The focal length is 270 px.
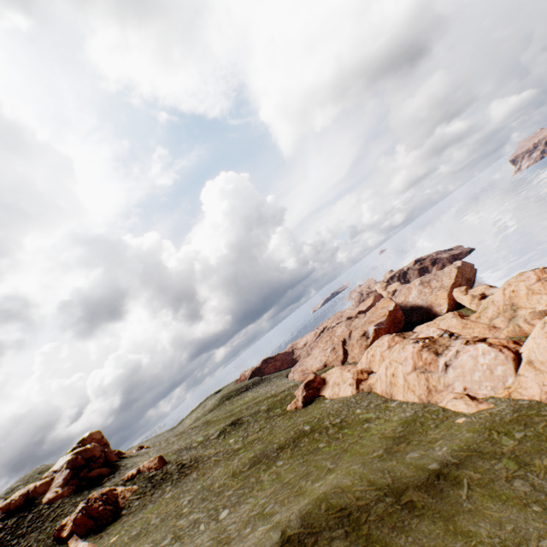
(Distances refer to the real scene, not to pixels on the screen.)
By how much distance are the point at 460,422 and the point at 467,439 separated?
391 cm

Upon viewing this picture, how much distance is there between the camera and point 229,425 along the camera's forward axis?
5134 centimetres

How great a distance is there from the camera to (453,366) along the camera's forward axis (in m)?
29.9

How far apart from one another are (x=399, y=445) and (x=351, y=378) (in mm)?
23973

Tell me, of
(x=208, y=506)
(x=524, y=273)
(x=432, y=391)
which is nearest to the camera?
(x=208, y=506)

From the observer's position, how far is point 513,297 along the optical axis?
45.7 metres

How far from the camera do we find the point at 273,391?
225 feet

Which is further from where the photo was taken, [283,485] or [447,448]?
[283,485]

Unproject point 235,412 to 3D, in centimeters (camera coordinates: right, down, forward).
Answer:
(-883, 3223, 6347)

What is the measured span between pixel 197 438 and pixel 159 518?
72.6 ft

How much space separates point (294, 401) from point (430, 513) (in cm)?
4012

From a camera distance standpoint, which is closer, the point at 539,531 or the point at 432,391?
the point at 539,531

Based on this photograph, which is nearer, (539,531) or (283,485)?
(539,531)

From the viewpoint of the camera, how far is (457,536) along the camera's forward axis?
12.6 metres

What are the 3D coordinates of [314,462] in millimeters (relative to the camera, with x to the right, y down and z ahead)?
(4087, 18667, 26969)

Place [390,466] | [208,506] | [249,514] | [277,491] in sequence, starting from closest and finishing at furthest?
[390,466] < [249,514] < [277,491] < [208,506]

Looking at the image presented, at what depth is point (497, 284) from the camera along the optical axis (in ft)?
237

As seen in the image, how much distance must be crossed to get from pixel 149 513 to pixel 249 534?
20.8 metres

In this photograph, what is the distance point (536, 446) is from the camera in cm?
1680

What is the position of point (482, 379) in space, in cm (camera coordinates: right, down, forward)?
(2089, 1064, 2734)

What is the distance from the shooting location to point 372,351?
52.0m

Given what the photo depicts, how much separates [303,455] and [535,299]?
4223 cm

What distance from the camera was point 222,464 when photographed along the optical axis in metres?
35.6
